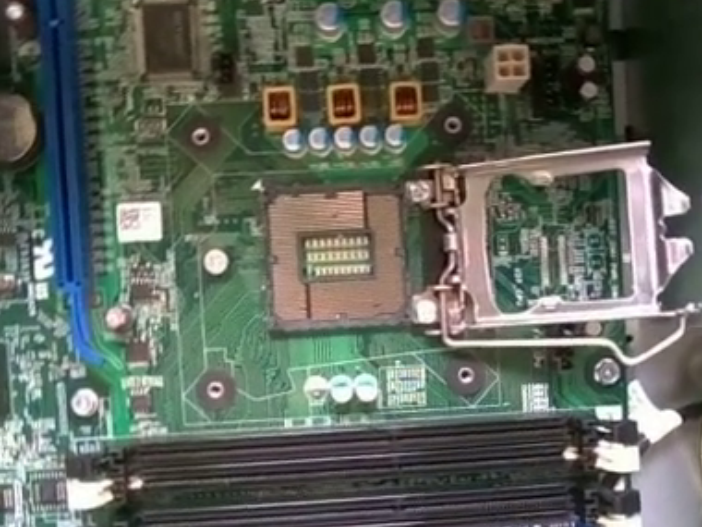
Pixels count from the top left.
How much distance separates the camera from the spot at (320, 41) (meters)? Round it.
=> approximately 0.22 m
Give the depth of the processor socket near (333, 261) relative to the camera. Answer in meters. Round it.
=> approximately 0.22 m
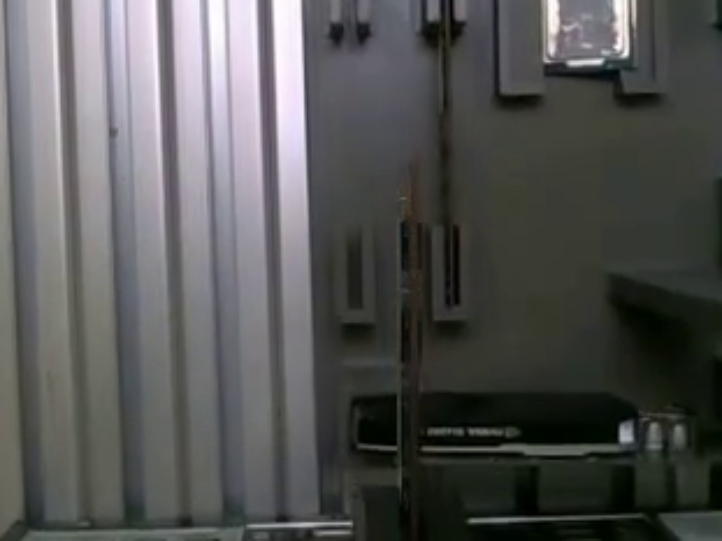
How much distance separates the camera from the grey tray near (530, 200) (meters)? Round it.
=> approximately 0.36 m
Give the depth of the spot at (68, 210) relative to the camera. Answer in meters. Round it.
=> approximately 0.36 m
